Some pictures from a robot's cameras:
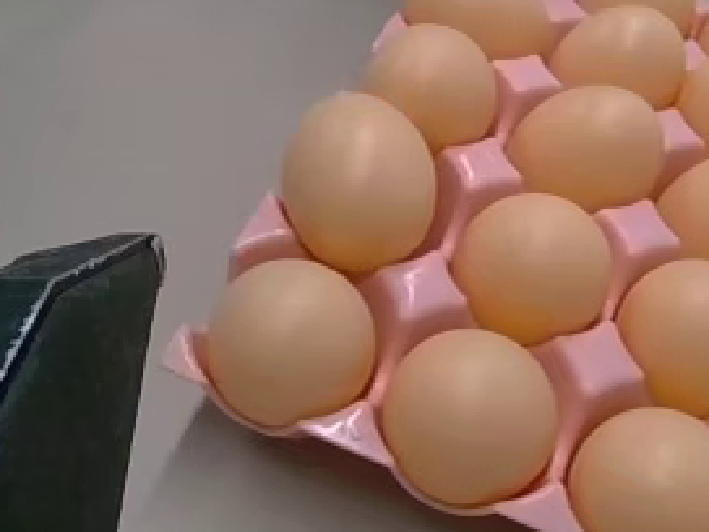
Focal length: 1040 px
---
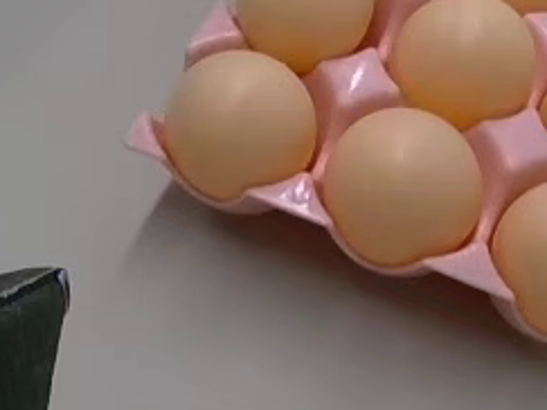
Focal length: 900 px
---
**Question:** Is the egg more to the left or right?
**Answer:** right

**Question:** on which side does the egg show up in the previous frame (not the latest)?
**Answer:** right

